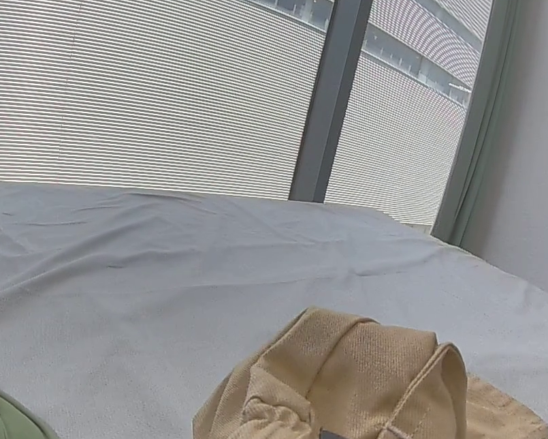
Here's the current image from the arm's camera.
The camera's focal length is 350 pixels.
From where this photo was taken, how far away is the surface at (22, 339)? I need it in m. In camera coordinates, the surface at (22, 339) has a depth of 0.32 metres.
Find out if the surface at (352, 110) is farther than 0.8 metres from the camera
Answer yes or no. yes
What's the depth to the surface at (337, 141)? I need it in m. From where the picture was taken, the surface at (337, 141) is about 1.50 metres away.
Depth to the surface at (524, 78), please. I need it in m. The surface at (524, 78) appears at a camera distance of 1.70 metres.
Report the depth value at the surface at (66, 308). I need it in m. From the look of it, the surface at (66, 308) is 0.40 metres from the camera.
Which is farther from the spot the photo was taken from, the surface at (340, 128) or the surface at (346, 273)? Between the surface at (340, 128) and the surface at (346, 273), the one lying at greater depth is the surface at (340, 128).
